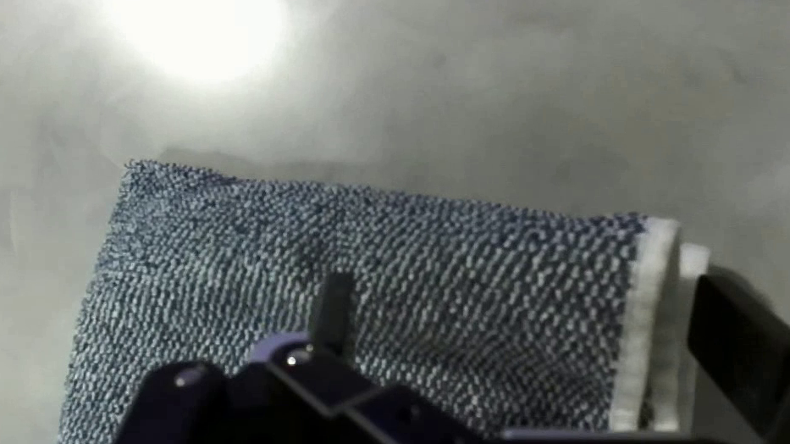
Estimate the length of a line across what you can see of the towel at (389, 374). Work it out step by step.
Physical size ≈ 20.4 cm
Opposite edges: (74, 341), (687, 407)
Size in the image = √((687 − 74)² + (407 − 341)²) = 617 px
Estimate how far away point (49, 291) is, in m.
0.29
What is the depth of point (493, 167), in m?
0.22
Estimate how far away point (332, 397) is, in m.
0.10
